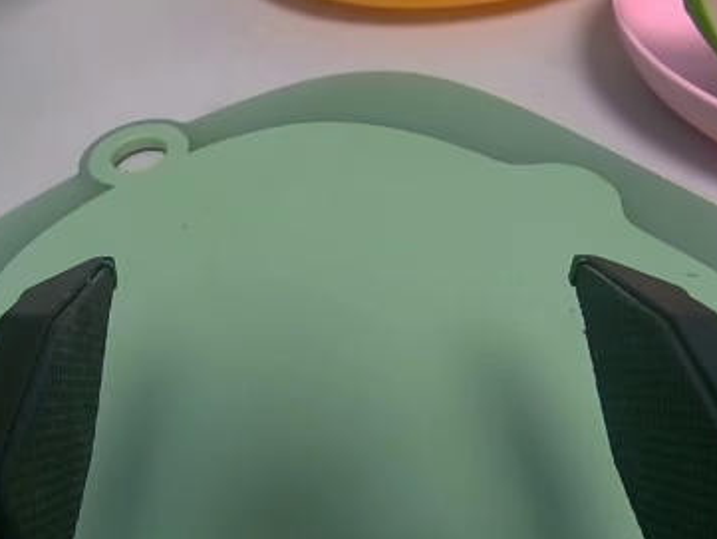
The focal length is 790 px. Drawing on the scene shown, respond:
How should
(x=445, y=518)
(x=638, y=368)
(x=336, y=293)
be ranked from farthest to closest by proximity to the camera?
(x=336, y=293)
(x=445, y=518)
(x=638, y=368)

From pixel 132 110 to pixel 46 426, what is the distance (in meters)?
0.22

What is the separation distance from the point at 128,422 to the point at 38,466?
0.10 m

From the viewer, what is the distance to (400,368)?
190 millimetres

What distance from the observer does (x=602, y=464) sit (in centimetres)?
16.6

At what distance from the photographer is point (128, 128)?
281 mm

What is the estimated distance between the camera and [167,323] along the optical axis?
0.21 meters

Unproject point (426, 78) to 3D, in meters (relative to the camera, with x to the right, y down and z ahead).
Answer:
(0.024, -0.070, 0.286)

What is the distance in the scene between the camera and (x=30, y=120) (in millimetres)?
293

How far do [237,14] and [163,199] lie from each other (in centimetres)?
13.2

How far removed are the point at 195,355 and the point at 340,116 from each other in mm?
114

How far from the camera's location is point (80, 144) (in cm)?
27.9

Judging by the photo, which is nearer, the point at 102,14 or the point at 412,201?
the point at 412,201

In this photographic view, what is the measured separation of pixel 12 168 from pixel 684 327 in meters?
0.24

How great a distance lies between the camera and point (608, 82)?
0.27 metres

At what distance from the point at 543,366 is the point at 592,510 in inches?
1.42

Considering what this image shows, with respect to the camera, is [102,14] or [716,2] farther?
[102,14]

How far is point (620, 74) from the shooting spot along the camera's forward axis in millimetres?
272

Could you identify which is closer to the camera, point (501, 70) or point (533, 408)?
point (533, 408)

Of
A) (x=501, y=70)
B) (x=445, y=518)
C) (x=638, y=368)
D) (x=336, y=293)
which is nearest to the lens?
(x=638, y=368)

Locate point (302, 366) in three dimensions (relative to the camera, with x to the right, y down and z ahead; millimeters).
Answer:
(-14, 24, 193)

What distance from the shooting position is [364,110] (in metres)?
0.28

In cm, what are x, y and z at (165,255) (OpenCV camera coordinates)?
(-5.7, -0.4, 22.6)
